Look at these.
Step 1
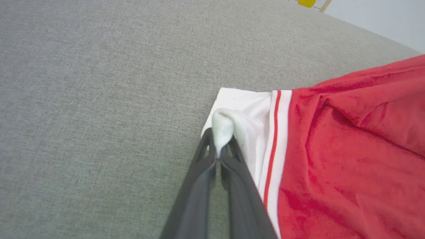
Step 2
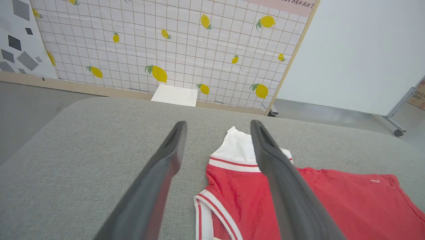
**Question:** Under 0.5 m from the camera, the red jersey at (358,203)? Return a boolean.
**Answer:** True

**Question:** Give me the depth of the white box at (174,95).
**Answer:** 0.879 m.

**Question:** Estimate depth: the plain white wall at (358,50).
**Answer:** 1.009 m.

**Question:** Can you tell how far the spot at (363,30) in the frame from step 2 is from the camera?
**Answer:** 0.934 m.

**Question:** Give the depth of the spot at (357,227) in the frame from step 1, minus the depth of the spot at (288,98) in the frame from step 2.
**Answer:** -1.077 m.

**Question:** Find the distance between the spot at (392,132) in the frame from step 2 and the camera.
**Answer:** 1.246 m.

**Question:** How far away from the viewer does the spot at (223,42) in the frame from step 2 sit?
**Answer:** 0.797 m.

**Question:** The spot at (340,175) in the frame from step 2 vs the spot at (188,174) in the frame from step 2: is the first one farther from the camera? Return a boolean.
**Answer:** True

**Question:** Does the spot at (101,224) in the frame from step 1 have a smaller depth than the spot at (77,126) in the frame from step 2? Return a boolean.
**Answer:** True

